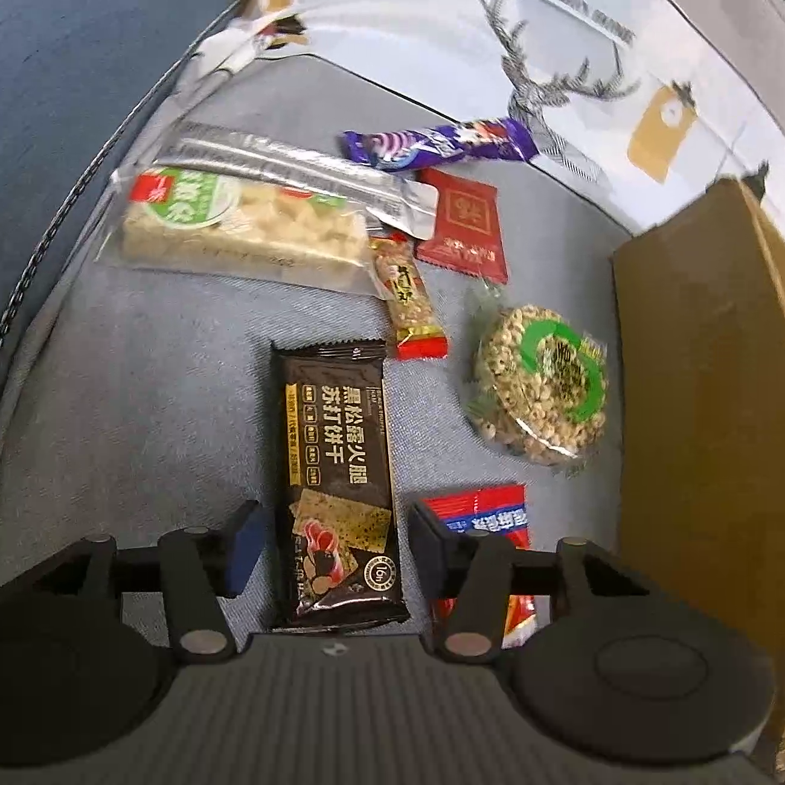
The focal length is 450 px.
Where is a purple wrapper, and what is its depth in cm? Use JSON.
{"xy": [396, 151], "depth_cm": 22.2}
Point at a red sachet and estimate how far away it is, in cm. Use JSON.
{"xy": [466, 243], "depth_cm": 23.2}
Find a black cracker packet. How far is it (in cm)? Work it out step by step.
Location: (336, 513)
Edges: (283, 490), (391, 482)
Apparent size = √((391 − 283)² + (490 − 482)²) = 108 px
Physical size ≈ 4.0 cm
Distance from the camera = focal length × physical size / apparent size = 450 × 4.0 / 108 = 16.7 cm
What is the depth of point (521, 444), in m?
0.200
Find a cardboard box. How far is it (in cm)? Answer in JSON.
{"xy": [701, 295], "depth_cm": 20.1}
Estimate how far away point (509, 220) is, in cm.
26.2
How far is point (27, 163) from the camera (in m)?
0.104
